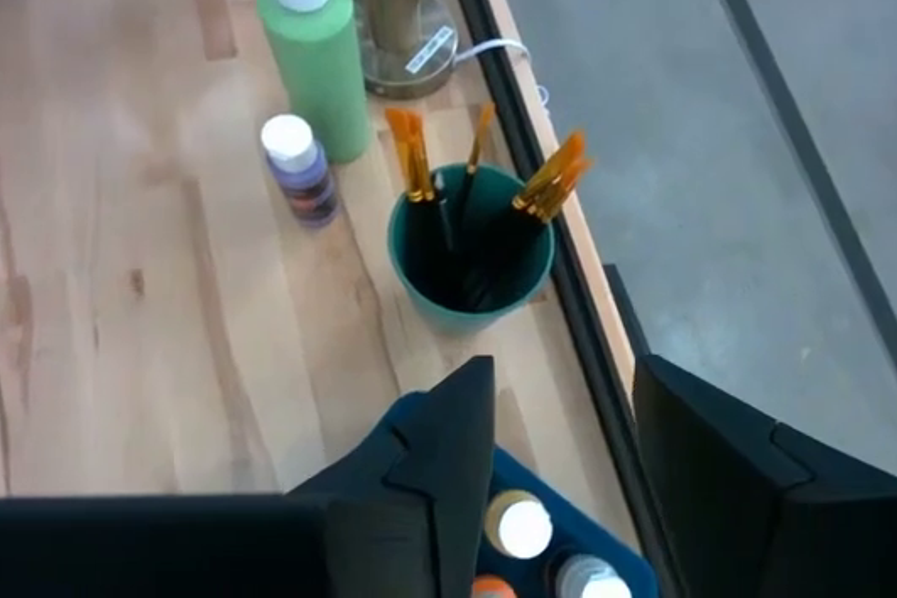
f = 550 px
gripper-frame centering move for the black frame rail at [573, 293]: right: 2.5 cm, down: 8.6 cm
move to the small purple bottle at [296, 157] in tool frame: left: 14.0 cm, up: 1.8 cm, forward: 22.3 cm
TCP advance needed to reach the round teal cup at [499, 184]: 21.0 cm
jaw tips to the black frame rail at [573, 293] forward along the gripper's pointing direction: 28.1 cm
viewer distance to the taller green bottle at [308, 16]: 28.7 cm
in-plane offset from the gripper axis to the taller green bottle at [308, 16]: left: 12.4 cm, up: 9.0 cm
